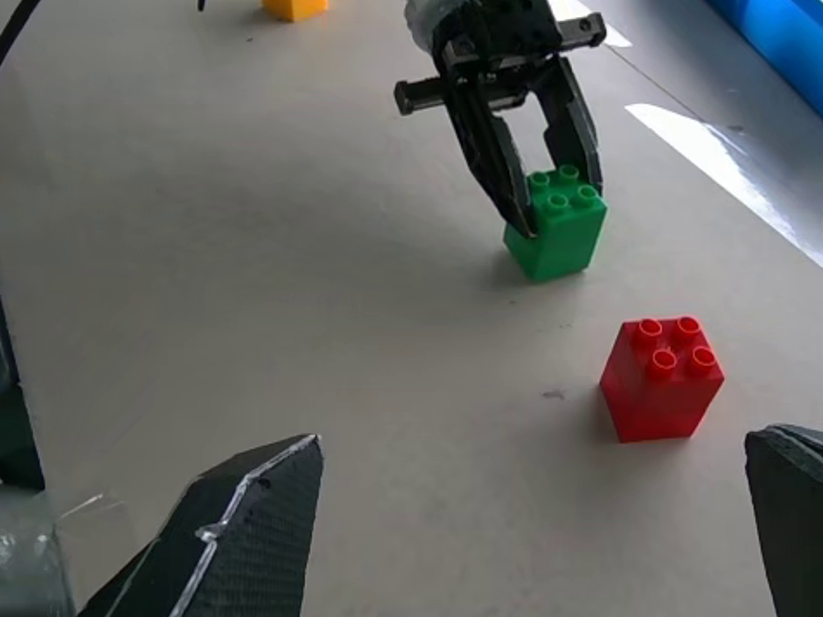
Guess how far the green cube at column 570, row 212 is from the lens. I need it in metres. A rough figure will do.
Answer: 0.30 m, roughly.
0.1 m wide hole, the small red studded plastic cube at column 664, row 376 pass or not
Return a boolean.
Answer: True
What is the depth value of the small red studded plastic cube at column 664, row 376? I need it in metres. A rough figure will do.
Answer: Close to 0.24 m.
